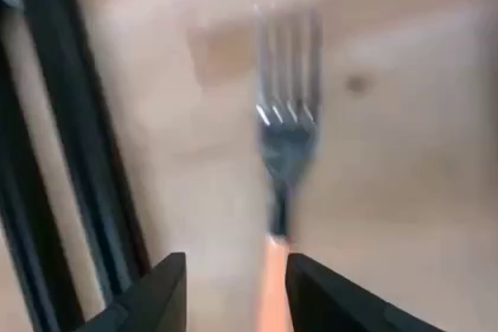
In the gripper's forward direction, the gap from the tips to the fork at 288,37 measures 79 mm.
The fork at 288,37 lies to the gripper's right.
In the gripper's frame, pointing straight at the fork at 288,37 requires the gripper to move up.
